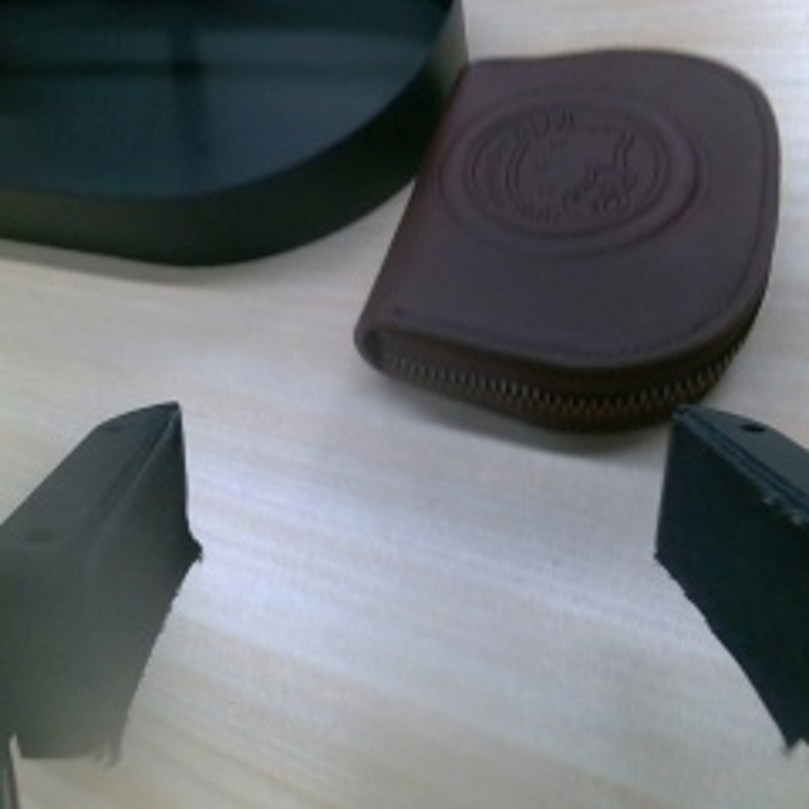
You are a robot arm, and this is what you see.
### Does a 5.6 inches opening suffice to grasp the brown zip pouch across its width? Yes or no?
Yes.

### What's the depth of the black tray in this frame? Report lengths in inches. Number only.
10.4

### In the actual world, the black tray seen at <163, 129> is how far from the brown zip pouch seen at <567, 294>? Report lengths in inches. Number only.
6.9

